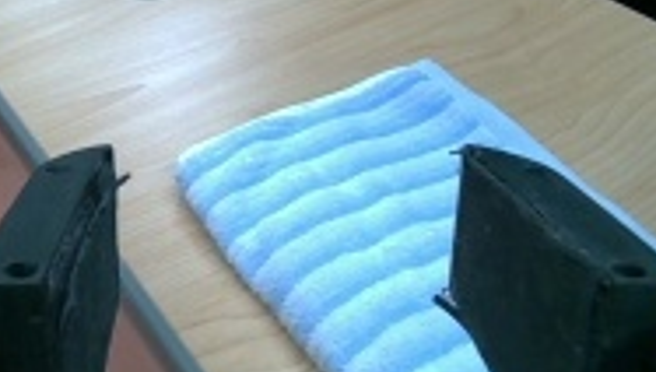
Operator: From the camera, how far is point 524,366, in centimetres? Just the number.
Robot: 8.9
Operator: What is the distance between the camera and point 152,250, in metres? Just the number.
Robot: 0.319
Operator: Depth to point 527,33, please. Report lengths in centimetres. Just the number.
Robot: 48.9
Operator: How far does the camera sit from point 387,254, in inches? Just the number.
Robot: 12.3
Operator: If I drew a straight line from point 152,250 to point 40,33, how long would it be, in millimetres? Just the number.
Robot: 187
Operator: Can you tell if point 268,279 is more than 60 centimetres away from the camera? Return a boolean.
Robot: False
